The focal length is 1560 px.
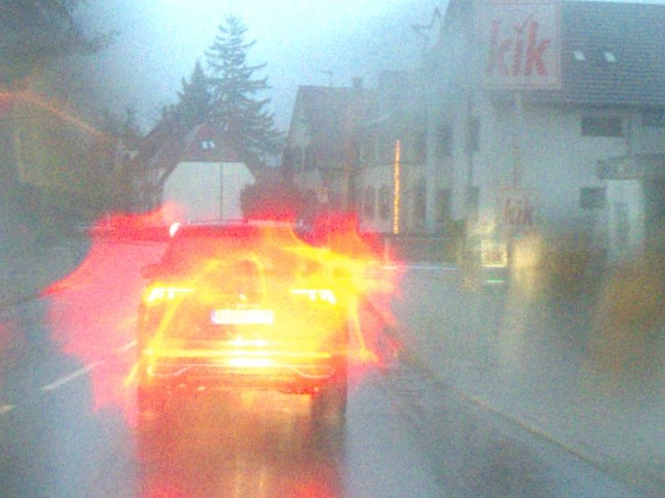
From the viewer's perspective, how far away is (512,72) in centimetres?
3636

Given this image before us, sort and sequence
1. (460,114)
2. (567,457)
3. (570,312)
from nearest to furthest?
1. (567,457)
2. (570,312)
3. (460,114)

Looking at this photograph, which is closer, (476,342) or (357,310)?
(357,310)

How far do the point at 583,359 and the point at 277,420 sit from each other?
6647 millimetres

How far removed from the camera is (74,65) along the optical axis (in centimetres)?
2767

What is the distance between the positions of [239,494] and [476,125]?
55879 millimetres

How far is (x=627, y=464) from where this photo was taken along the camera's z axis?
10.4 meters

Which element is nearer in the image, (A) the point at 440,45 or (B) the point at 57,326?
(B) the point at 57,326

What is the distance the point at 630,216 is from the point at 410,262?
8.67 metres

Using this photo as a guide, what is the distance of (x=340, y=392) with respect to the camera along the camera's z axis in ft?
41.0

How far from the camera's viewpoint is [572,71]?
36.6 metres

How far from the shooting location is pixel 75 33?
27.8 metres

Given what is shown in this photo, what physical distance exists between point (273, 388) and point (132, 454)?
1216mm

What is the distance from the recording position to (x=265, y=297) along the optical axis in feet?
41.1

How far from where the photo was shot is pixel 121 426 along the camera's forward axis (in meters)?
12.4

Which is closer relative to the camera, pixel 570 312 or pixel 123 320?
pixel 123 320

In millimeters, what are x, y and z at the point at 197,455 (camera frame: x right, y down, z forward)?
(-1073, 1566, 12443)

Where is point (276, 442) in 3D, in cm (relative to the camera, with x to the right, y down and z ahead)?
(-44, 146, 1242)

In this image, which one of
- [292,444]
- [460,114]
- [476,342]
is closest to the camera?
[292,444]

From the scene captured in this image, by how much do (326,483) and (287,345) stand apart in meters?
1.10

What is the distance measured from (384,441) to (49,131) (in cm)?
2485

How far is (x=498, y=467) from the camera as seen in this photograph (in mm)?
36591

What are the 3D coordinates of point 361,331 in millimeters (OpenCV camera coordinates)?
(233, 627, 12550)
